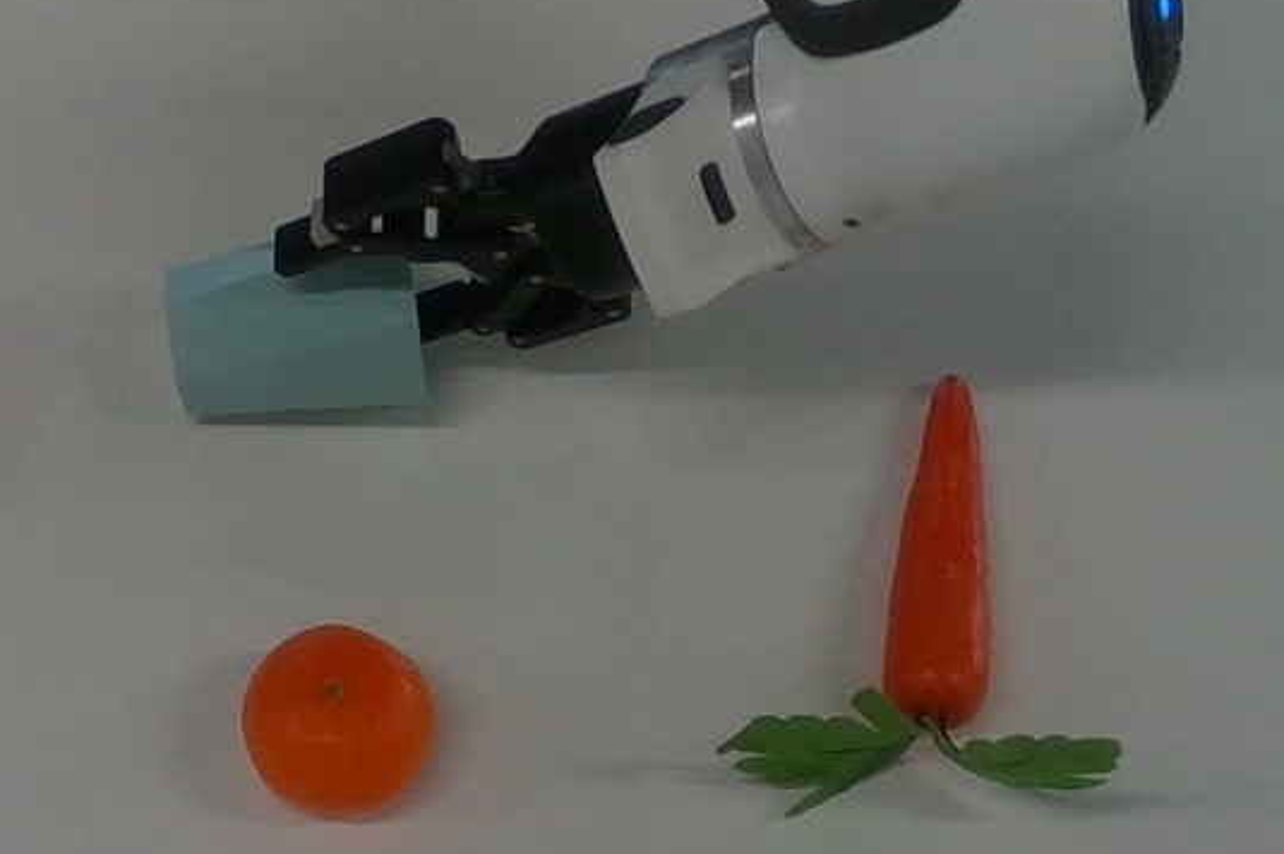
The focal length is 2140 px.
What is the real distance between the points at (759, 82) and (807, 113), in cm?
2.4
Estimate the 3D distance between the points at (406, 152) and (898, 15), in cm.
19.6
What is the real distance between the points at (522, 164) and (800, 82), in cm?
12.1
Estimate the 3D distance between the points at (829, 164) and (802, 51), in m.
0.039
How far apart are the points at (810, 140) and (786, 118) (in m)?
0.011
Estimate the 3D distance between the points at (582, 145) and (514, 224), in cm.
4.8
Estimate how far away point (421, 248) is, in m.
0.843
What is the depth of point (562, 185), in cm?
80.3
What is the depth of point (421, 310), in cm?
93.5
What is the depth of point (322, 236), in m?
0.855
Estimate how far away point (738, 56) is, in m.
0.757
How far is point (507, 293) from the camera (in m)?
0.880
